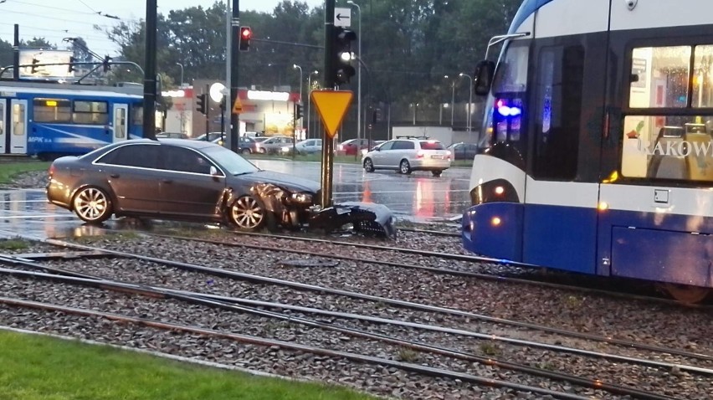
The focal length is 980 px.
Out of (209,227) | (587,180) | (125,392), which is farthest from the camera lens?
(209,227)

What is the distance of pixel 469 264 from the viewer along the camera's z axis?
1395 centimetres

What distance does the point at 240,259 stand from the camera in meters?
13.5

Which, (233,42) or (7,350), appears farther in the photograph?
(233,42)

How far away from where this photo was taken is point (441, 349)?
28.0 feet

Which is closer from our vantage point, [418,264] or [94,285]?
[94,285]

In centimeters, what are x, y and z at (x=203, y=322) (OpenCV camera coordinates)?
(-149, 120, 955)

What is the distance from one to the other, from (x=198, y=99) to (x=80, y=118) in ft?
23.9

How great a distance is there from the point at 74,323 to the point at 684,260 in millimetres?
6104

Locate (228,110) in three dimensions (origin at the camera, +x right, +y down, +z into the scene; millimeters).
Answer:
(-4254, -2952, 32375)

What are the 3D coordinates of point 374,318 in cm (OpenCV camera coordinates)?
(18, 120, 989)

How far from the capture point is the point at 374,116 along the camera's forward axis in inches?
1930

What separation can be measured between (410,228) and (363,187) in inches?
529

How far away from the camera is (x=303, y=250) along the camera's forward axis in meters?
14.6

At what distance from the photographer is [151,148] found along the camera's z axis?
17.4 m

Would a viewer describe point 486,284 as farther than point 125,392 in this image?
Yes

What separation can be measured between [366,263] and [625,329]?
444 cm

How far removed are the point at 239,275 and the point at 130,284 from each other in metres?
1.39

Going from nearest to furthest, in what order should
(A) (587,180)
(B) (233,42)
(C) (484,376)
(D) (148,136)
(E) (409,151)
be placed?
(C) (484,376) < (A) (587,180) < (D) (148,136) < (B) (233,42) < (E) (409,151)

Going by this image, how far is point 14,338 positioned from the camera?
8141 millimetres

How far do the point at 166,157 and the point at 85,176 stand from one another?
153 cm

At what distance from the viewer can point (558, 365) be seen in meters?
8.36

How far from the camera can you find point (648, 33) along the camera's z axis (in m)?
10.4
